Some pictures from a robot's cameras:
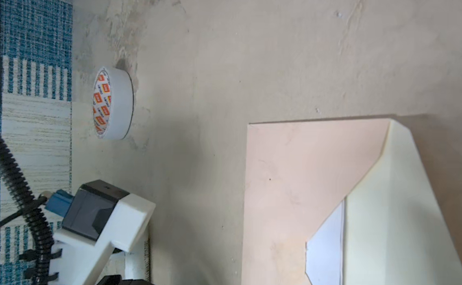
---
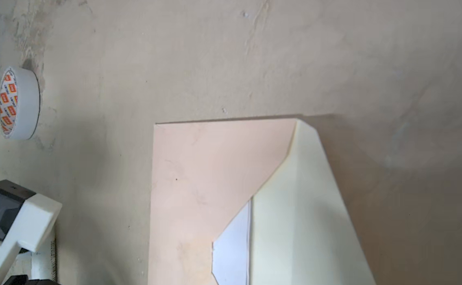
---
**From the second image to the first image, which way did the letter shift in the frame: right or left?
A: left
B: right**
B: right

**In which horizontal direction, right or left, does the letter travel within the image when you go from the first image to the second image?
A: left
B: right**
A: left

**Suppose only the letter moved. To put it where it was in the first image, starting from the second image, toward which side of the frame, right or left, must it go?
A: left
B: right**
B: right

